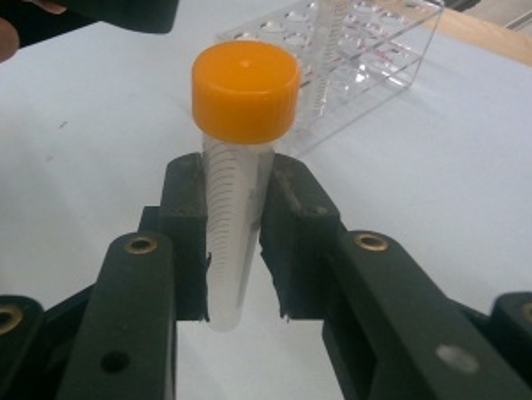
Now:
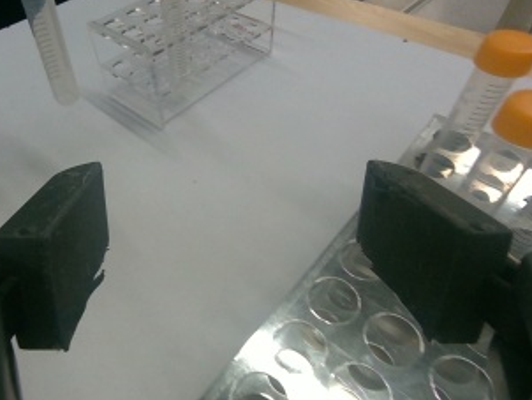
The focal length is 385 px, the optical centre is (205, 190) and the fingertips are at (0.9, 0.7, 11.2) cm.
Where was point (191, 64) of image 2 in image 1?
[327, 97]
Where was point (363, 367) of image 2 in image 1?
out of view
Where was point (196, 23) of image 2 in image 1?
[349, 52]
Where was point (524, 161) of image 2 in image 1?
out of view
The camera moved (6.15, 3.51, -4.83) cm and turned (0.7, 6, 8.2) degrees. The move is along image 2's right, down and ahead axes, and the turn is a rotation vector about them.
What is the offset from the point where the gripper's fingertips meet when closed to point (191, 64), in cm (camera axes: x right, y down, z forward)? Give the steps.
In image 1: (327, 97)
Lens distortion: small
Without the rotation = (327, 97) rotated by (-0.7, -6, -8.2) degrees = (270, 91)
Shift in x = 270 - 191 = 79 px
Pixels from centre = 270 - 205 = 65 px
Depth = (focal length · move right - pixels from centre · move ahead) / shift = (385 · 6.15 - 65 · (-4.83)) / 79 = (2367.75 - (-313.95)) / 79 = 2681.7 / 79 = 33.9 cm
Right of the camera = (x - centre x) · depth / focal length = (191 - 205) · 33.9 / 385 = -1.2 cm
Down from the camera = (y - centre y) · depth / focal length = (64 - 190) · 33.9 / 385 = -11.1 cm
Offset = (right, down, depth) - fingertips = (-1.2, -11.1, 33.9) - (0.9, 0.7, 11.2) = (-2.1, -11.8, 22.7) cm
Would the fingertips close on that exact spot? no
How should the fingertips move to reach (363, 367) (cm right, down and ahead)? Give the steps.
In image 1: out of view, so can't triangulate
Estimated depth ≈ 12.9 cm
Right of the camera = (x - centre x) · depth / focal length = (363 - 205) · 12.9 / 385 = 5.3 cm
Down from the camera = (y - centre y) · depth / focal length = (367 - 190) · 12.9 / 385 = 5.9 cm
Offset = (right, down, depth) - fingertips = (5.3, 5.9, 12.9) - (0.9, 0.7, 11.2) = (4.4, 5.2, 1.7) cm
Would the fingertips close on that exact spot? no
